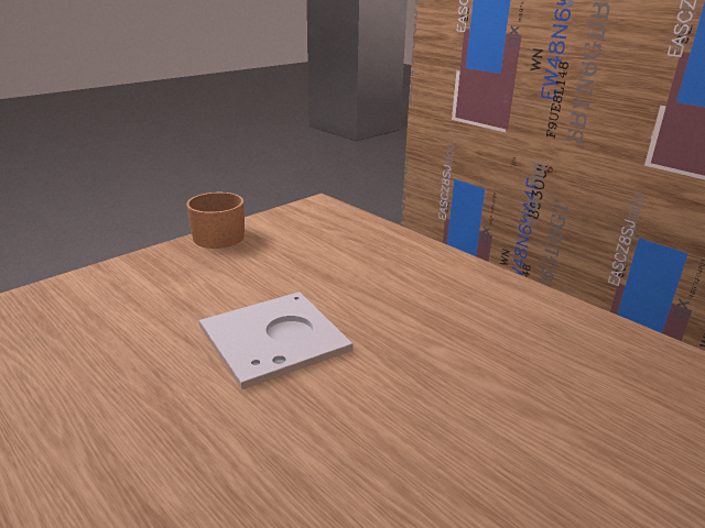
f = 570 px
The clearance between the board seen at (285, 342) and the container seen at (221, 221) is 158 mm.
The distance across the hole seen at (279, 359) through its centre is 12 mm.
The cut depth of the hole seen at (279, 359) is 5 mm.
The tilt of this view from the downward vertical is 62°.
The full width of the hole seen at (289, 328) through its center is 46 mm.
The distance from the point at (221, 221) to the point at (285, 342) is 239 mm.
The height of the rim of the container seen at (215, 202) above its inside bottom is 48 mm.
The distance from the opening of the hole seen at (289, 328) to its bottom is 7 mm.
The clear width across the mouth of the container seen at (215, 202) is 66 mm.
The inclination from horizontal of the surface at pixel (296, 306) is 0°.
